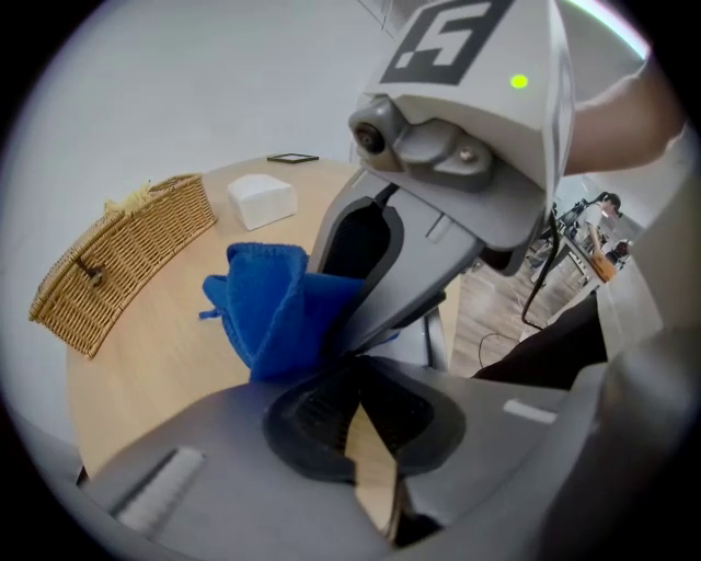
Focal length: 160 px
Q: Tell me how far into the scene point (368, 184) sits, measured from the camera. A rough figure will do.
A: around 4 in
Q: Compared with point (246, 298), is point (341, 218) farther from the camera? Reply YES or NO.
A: YES
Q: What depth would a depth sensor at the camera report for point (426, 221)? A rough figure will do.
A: around 3 in
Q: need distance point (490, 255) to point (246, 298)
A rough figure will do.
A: around 6 in
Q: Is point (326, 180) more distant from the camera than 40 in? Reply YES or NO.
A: NO
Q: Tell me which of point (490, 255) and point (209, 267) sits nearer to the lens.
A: point (490, 255)
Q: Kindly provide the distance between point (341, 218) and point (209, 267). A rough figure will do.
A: around 7 in
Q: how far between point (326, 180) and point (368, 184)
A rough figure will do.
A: around 16 in
